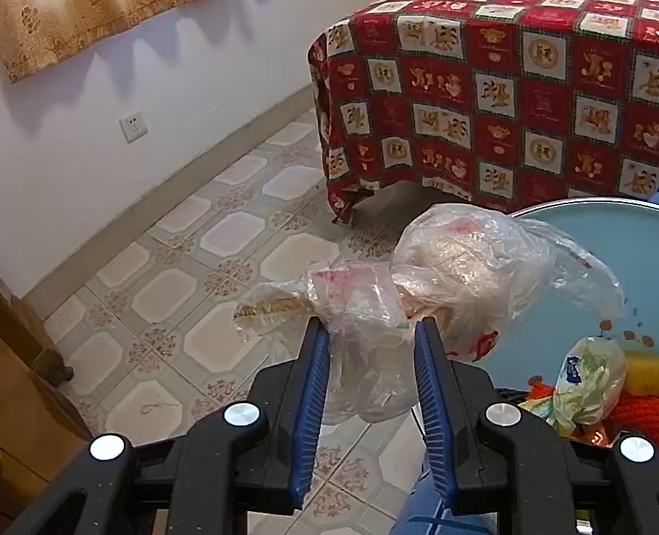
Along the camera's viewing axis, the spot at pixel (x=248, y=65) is 169 cm out.
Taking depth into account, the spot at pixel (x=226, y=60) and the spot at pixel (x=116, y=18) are 55 cm apart.
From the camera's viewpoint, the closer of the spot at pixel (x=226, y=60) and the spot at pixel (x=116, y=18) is the spot at pixel (x=116, y=18).
